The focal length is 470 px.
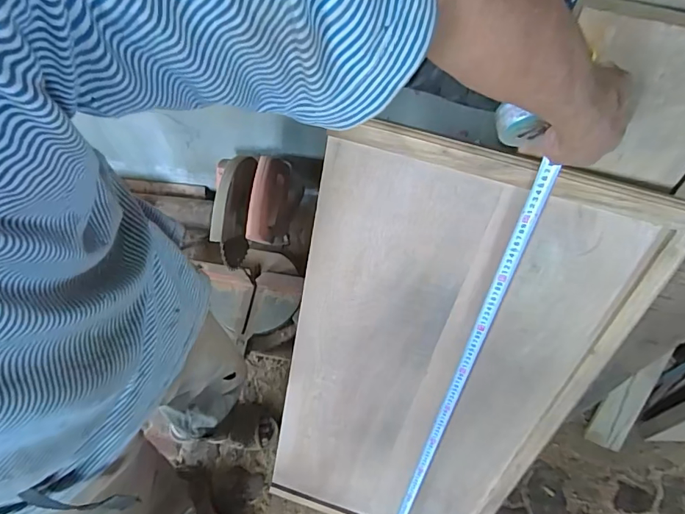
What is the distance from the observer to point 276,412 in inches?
48.00

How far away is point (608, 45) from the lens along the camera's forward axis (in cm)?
49.0

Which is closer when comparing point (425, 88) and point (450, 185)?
point (450, 185)

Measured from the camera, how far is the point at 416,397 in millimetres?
867

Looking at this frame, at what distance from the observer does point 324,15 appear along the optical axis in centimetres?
22.2

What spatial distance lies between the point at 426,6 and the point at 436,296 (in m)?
0.537

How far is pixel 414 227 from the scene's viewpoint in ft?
2.283

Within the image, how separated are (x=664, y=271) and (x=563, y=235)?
13.6cm

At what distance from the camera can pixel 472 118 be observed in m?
0.948

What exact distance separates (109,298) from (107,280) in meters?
0.015

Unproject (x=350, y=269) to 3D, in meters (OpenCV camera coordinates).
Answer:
(0.014, 0.021, 0.760)

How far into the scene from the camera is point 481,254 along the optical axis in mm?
684

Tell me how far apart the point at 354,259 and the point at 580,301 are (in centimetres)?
33.9

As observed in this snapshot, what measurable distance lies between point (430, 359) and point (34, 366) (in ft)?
2.103

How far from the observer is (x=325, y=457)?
1.036 meters

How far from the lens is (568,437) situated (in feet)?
4.059

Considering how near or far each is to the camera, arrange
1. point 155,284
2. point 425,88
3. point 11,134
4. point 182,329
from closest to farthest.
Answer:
point 11,134
point 155,284
point 182,329
point 425,88

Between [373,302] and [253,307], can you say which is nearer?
[373,302]

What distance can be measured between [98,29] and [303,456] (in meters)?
1.033

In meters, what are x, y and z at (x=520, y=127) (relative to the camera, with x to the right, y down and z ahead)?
(0.191, -0.138, 0.505)

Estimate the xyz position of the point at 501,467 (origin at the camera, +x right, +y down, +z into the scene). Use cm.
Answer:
(29.7, 39.3, 85.9)

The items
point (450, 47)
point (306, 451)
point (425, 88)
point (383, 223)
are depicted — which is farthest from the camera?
point (306, 451)

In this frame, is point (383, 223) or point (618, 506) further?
point (618, 506)
